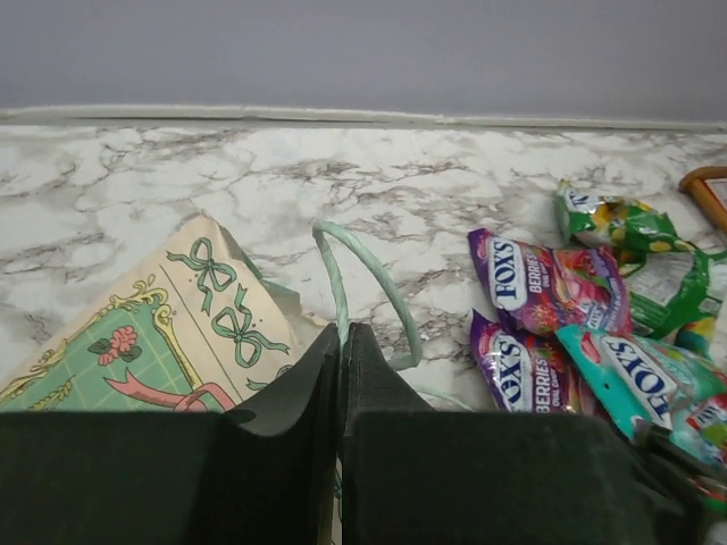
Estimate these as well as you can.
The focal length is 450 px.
Query: Taking depth into account, what's the distance between pixel (x=153, y=91) and pixel (x=268, y=143)? A rough figure will do. Say it as you would aloud.
Result: six inches
Query: please estimate depth for pixel (x=268, y=143)
A rough figure will do. Say it as you would aloud.
Result: twenty-one inches
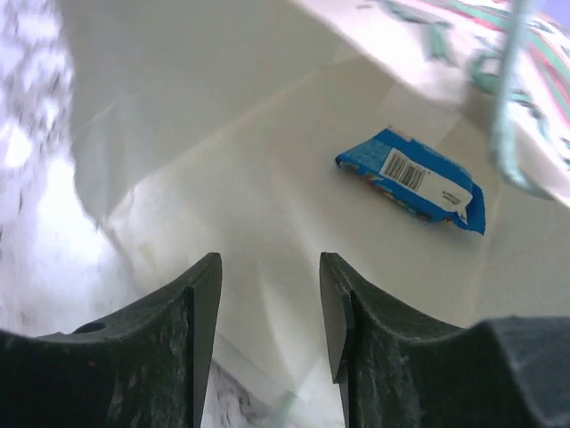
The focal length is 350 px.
Query: Taking depth into account, what's the distance between pixel (x=197, y=200) and pixel (x=288, y=385)? A rough figure will do. Say it as you would aloud.
Result: five inches
Query: please estimate depth for pixel (x=295, y=225)
A rough figure will do. Say it as you would aloud.
Result: ten inches
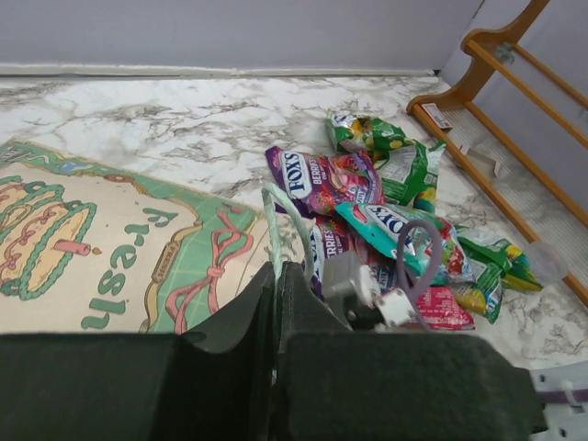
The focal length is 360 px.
Query: Taking depth into account, what's the distance between pixel (x=402, y=307) and pixel (x=495, y=24)? A rough figure will do. Say it as you would aloud.
Result: thirty-three inches
Query: please estimate depth for pixel (x=495, y=24)
A rough figure will do. Say it as you would aloud.
Result: thirty-one inches
